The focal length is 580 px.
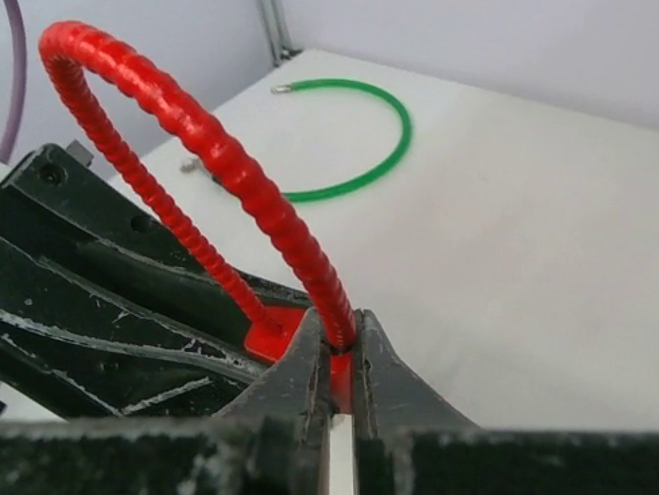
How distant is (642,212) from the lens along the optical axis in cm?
58.9

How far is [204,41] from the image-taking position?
0.94 meters

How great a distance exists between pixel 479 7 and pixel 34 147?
0.62 meters

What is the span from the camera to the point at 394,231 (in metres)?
0.64

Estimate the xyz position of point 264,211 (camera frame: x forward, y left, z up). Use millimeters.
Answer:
(94, 10, 6)

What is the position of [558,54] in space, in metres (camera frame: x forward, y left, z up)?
(0.719, -0.288, 0.242)

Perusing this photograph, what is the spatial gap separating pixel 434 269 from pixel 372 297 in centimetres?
7.1

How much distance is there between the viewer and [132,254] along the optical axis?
7.28 inches

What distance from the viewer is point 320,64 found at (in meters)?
0.95

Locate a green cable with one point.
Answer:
(383, 167)

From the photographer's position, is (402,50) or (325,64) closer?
(402,50)

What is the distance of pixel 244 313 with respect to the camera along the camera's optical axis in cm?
18.5

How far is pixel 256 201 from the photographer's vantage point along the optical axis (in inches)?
3.67

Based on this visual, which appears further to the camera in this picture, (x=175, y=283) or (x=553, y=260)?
(x=553, y=260)

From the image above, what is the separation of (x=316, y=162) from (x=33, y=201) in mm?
585

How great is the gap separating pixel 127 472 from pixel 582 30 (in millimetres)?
769

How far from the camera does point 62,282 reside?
17.4cm

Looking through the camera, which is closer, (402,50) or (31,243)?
(31,243)
